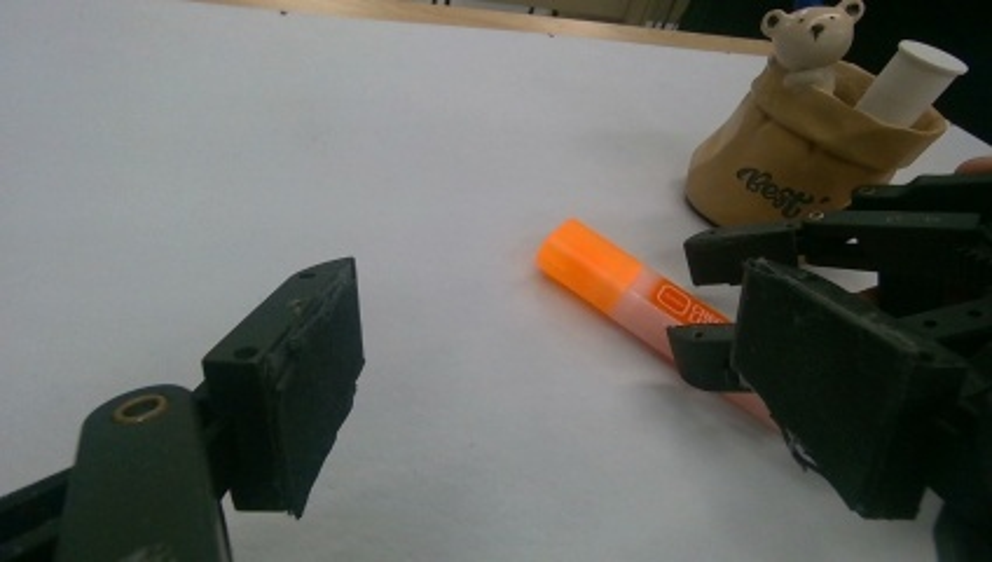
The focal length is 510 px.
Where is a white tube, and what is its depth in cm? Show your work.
Location: (908, 76)
Opposite edges: (884, 67), (932, 101)
Apparent size = sqrt((932 - 884)**2 + (101 - 67)**2) = 59 px
Actual size ~ 2.4 cm
Depth = focal length * actual size / apparent size = 510 * 2.4 / 59 = 20.7 cm
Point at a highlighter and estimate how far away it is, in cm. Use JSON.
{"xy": [597, 268], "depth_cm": 19.1}
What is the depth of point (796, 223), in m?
0.191
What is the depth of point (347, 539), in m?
0.123
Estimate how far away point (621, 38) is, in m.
0.507
